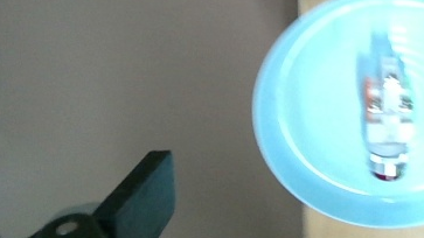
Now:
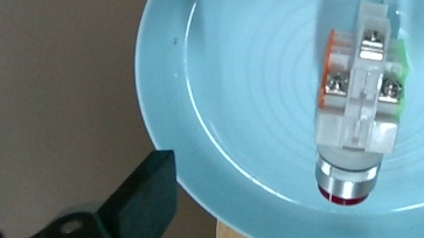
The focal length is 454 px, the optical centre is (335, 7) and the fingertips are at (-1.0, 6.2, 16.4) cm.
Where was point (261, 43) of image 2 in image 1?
[324, 91]
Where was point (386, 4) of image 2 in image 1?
[395, 57]
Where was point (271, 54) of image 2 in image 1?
[331, 96]
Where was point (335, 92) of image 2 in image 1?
[375, 111]
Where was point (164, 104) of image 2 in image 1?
[270, 138]
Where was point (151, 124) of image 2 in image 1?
[265, 151]
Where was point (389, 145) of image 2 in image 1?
[410, 136]
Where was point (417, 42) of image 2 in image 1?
[416, 75]
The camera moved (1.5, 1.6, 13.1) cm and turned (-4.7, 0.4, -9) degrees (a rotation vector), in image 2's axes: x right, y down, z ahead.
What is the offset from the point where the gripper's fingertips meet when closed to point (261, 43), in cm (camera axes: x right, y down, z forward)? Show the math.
In image 1: (324, 91)
Lens distortion: small
With the camera's turn undone = (324, 91) rotated by (4.7, -0.4, 9) degrees = (311, 50)
Parallax in x = 311 − 261 = 50 px
Pixels from centre = 311 − 335 = -24 px
Depth = (focal length × move right − pixels from centre × move ahead) / parallax = (454 × 1.5 − (-24) × 13.1) / 50 = (681 − (-314.4)) / 50 = 995.4 / 50 = 19.9 cm
Right of the camera = (x − centre x) × depth / focal length = (261 − 335) × 19.9 / 454 = -3.2 cm
Down from the camera = (y − centre y) × depth / focal length = (43 − 7) × 19.9 / 454 = 1.6 cm
Offset = (right, down, depth) − fingertips = (-3.2, 1.6, 19.9) − (-1.0, 6.2, 16.4) = (-2.2, -4.6, 3.5) cm
Would the fingertips close on that exact spot? no
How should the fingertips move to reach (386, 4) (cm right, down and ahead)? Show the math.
In image 1: (395, 57)
Lens distortion: small
With the camera's turn undone = (395, 57) rotated by (4.7, -0.4, 9) degrees = (386, 28)
Parallax in y = 28 − 4 = 24 px
Pixels from centre = 28 − 7 = 21 px
Depth = (focal length × move down − pixels from centre × move ahead) / parallax = (454 × 1.6 − 21 × 13.1) / 24 = (726.4 − 275.1) / 24 = 451.3 / 24 = 18.8 cm
Right of the camera = (x − centre x) × depth / focal length = (386 − 335) × 18.8 / 454 = 2.1 cm
Down from the camera = (y − centre y) × depth / focal length = (4 − 7) × 18.8 / 454 = -0.1 cm
Offset = (right, down, depth) − fingertips = (2.1, -0.1, 18.8) − (-1.0, 6.2, 16.4) = (3.1, -6.3, 2.4) cm
Would the fingertips close on that exact spot? no
